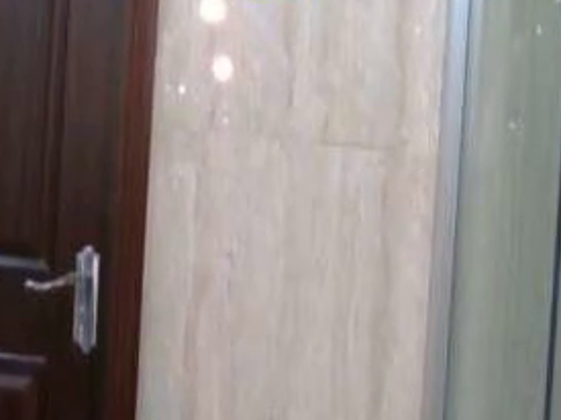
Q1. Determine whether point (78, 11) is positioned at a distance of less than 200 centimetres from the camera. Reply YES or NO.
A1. YES

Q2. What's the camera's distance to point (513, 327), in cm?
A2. The depth is 99.8 centimetres.

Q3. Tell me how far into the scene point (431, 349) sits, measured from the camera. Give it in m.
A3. About 1.149 metres from the camera.

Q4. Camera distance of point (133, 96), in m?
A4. The depth is 1.133 metres.

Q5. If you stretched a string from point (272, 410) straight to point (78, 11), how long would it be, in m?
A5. Roughly 0.655 metres.

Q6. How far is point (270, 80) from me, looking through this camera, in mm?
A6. It's about 1169 millimetres away.

